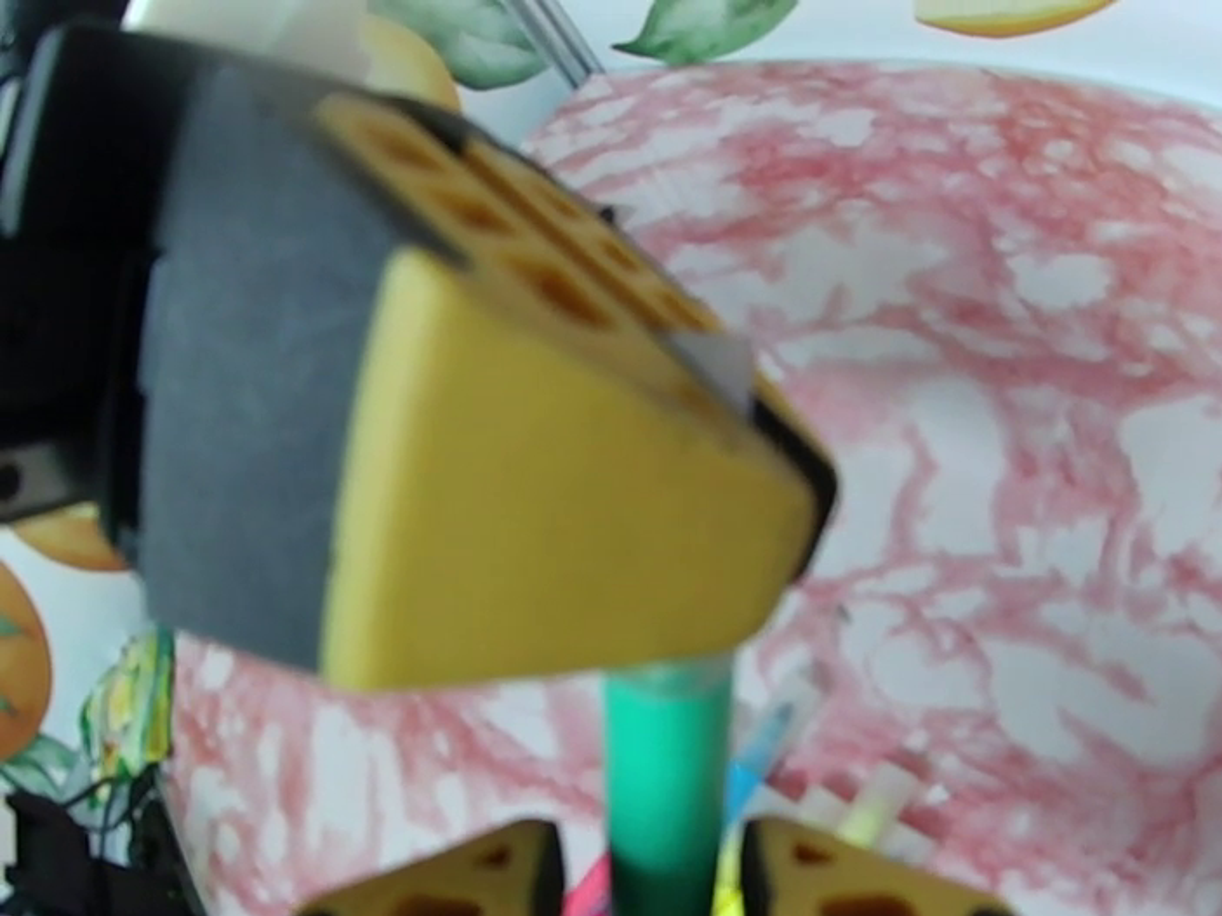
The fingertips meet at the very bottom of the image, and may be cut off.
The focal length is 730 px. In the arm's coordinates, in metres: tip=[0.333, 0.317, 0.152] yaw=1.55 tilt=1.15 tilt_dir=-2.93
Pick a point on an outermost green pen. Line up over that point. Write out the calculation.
Outermost green pen: at (668, 713)
Spot straight below the gripper: (673, 860)
Gap right in the picture ~ 0.011 m
Gap up in the picture ~ 0.013 m
Picture right, in the arm's axes = (cos(yaw), sin(yaw)) = (cos(1.55), sin(1.55)) = (0.021, 1.000)
Picture up, in the arm's axes = (-sin(yaw), cos(yaw)) = (-1.000, 0.021)
Move = gap right * picture right + gap up * picture up = 0.011 * (0.021, 1.000) + 0.013 * (-1.000, 0.021) = (-0.013, 0.011) m
New position = tip + move = (0.333, 0.317) + (-0.013, 0.011) = (0.320, 0.328) m
Length of the move = sqrt((-0.013)**2 + 0.011**2) = 0.017 m
Lined up to begin with (within 0.02 m)? 0.017 < 0.02, so yes
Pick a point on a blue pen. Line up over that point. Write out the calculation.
Blue pen: at (784, 720)
Spot straight below the gripper: (673, 860)
Gap right in the picture ~ -0.023 m (measured in the arm's xy plane; from this camera angle, the point appears right of the landing spot)
Gap up in the picture ~ 0.063 m
Picture right, in the arm's axes = (cos(yaw), sin(yaw)) = (cos(1.55), sin(1.55)) = (0.021, 1.000)
Picture up, in the arm's axes = (-sin(yaw), cos(yaw)) = (-1.000, 0.021)
Move = gap right * picture right + gap up * picture up = -0.023 * (0.021, 1.000) + 0.063 * (-1.000, 0.021) = (-0.063, -0.022) m
New position = tip + move = (0.333, 0.317) + (-0.063, -0.022) = (0.270, 0.295) m
Length of the move = sqrt((-0.063)**2 + (-0.022)**2) = 0.067 m
Lined up to begin with (within 0.02 m)? 0.067 >= 0.02, so no
